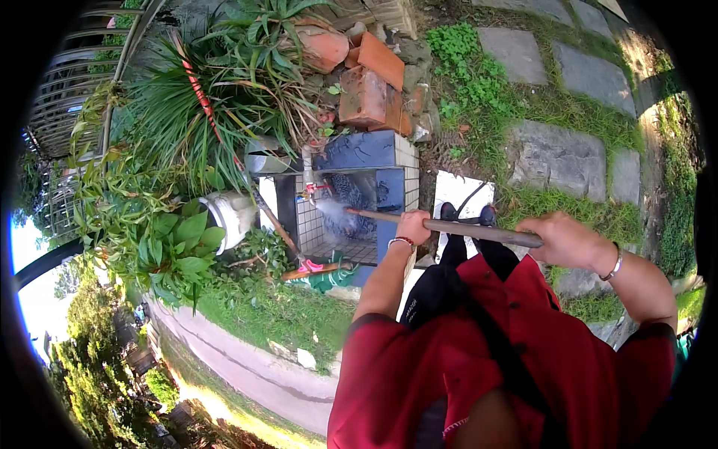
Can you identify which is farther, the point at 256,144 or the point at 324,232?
the point at 324,232

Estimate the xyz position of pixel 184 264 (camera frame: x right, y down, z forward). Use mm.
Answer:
(-694, 154, 683)

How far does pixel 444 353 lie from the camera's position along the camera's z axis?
0.218 meters

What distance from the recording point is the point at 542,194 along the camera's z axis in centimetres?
108.8

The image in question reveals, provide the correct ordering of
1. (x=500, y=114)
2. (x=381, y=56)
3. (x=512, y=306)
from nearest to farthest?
(x=512, y=306)
(x=381, y=56)
(x=500, y=114)

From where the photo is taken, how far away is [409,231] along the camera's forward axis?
1.771 feet

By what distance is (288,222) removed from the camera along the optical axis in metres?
1.131

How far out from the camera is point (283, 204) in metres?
1.109

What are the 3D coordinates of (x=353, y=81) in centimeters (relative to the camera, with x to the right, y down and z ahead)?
(-3.5, -48.7, 67.6)

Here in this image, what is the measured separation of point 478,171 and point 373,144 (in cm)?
78.1

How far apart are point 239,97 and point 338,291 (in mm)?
1323

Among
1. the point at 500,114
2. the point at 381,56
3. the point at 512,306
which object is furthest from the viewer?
the point at 500,114

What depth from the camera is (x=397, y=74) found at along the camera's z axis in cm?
73.6

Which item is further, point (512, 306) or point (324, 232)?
point (324, 232)

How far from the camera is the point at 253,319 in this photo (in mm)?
2005

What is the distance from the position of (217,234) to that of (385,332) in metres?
0.871

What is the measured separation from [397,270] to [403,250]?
63 millimetres

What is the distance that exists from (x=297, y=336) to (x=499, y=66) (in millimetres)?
2552

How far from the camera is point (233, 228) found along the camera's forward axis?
940 mm

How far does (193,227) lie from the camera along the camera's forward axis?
0.733 m

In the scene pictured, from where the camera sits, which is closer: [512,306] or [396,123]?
[512,306]

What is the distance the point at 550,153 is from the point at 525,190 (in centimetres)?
33.0

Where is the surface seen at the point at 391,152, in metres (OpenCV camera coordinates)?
(0.084, -0.220, 0.676)
